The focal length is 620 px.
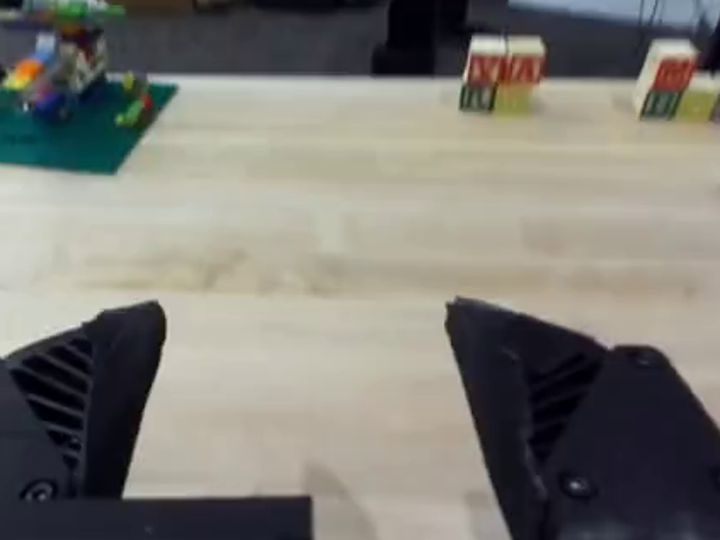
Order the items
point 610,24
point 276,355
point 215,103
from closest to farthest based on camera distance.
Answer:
1. point 276,355
2. point 215,103
3. point 610,24

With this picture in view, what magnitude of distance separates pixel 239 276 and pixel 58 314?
0.12 metres

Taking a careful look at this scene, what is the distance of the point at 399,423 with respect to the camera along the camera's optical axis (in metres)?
0.33

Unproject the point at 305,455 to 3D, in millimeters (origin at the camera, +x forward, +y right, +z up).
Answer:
(315, -28, -94)

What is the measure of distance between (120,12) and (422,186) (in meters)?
0.31

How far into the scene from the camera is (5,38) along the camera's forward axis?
2.74 m

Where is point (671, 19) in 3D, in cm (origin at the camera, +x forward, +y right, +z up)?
(259.9, 123.1, 99.8)

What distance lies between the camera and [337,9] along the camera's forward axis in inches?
118.79

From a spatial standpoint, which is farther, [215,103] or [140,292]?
[215,103]

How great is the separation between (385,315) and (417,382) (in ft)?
0.17

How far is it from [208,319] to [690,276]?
0.31m

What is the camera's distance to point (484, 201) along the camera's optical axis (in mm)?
480

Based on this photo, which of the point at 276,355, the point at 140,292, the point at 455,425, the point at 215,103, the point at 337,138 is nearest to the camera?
the point at 455,425

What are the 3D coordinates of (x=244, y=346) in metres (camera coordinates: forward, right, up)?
(0.365, -0.069, -0.046)

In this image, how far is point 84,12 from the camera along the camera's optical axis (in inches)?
19.75

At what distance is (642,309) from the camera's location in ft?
1.32

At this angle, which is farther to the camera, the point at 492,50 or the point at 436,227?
the point at 492,50

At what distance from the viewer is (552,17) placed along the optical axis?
276.6cm

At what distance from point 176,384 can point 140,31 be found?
9.450 ft

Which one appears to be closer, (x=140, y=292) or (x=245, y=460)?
(x=245, y=460)

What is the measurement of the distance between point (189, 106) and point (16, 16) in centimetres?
16.4

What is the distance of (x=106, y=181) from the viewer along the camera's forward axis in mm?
485

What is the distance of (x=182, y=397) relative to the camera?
1.103ft
